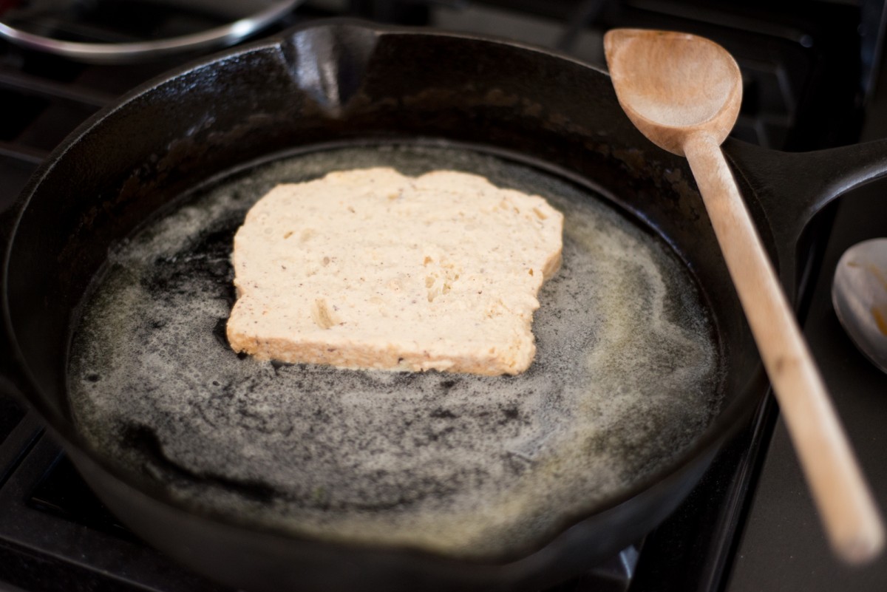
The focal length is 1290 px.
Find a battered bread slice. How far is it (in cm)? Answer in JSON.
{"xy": [395, 272], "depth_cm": 47.2}
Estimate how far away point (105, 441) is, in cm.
42.5
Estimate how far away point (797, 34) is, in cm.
60.3
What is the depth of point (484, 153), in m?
0.55
